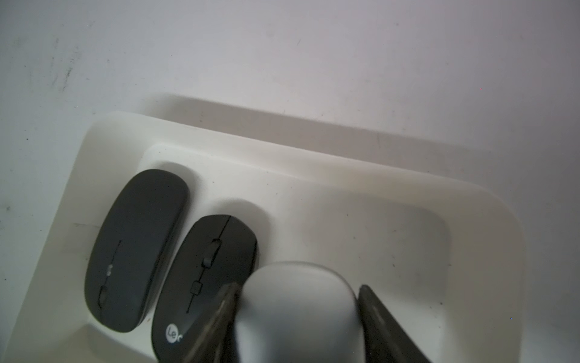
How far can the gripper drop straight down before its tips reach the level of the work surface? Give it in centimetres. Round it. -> roughly 5 cm
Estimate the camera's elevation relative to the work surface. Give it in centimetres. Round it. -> roughly 15 cm
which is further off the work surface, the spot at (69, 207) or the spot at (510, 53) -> the spot at (69, 207)
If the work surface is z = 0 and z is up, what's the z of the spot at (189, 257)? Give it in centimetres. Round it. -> roughly 3 cm
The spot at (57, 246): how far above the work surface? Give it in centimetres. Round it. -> roughly 3 cm
